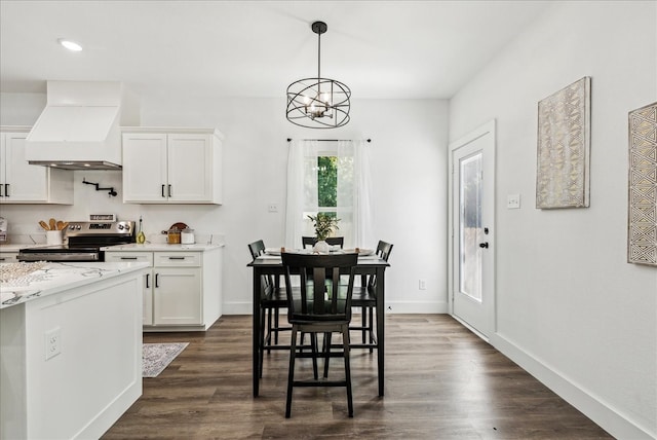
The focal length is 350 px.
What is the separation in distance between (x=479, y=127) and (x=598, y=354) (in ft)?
7.59

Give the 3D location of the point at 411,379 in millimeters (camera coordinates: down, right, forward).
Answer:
(1202, 622, 2613)

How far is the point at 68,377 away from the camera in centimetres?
162

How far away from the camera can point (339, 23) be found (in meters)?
2.76

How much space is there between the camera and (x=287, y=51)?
3244 millimetres

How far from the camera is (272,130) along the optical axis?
4441 mm

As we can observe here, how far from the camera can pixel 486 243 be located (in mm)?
3430

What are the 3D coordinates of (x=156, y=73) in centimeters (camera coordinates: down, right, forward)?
(-157, -184, 372)

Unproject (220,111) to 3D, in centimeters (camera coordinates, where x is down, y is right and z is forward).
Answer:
(-138, -138, 442)

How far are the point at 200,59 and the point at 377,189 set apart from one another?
8.13ft

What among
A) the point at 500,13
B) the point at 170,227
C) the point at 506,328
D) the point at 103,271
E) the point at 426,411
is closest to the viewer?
the point at 103,271

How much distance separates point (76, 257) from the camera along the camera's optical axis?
367 cm

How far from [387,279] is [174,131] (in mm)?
3131

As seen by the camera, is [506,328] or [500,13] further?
[506,328]

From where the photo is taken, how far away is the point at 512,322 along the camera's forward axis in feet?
9.87

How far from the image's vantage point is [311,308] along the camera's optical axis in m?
2.37

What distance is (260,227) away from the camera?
174 inches

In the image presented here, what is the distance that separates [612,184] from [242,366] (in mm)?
2853

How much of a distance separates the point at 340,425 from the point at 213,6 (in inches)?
117

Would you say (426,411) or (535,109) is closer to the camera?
(426,411)

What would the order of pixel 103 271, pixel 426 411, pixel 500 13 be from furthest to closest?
1. pixel 500 13
2. pixel 426 411
3. pixel 103 271

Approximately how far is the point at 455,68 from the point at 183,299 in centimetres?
377
